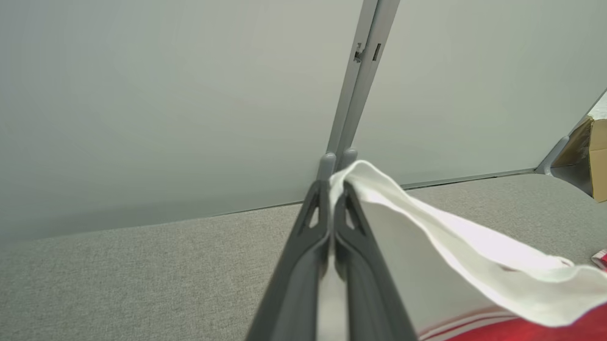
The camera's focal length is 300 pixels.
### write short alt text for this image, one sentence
A gripper pinches a piece of white and red fabric above a grey textured surface, with pale panels behind.

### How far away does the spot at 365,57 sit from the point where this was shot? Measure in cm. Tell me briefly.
Estimated at 48.0 centimetres.

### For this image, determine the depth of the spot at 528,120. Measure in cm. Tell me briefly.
The camera is 74.0 centimetres from the spot at 528,120.

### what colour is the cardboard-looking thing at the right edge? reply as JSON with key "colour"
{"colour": "brown"}

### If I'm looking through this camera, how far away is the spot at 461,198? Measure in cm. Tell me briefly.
Maybe 40.6 centimetres.

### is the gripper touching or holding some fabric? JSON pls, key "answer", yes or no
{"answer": "yes"}

